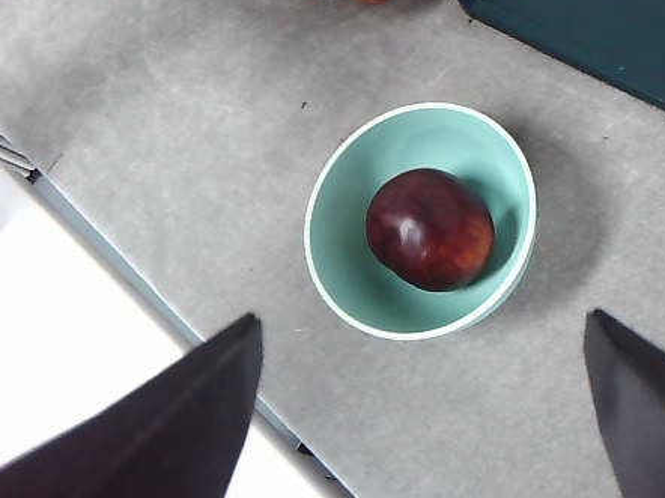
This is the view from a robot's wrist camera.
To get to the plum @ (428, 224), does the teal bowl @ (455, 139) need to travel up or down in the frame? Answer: down
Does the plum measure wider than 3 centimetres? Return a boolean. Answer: True
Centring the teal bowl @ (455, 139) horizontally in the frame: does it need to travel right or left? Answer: left
